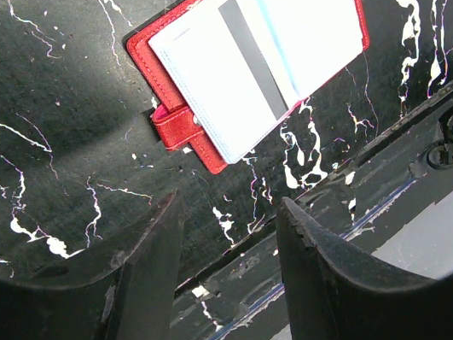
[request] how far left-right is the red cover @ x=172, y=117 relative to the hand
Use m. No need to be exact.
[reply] Left by 0.03 m.
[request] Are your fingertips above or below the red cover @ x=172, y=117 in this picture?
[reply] Below.
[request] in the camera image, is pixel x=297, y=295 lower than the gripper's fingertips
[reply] Yes.
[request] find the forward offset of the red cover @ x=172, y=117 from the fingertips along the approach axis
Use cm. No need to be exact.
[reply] 7 cm.
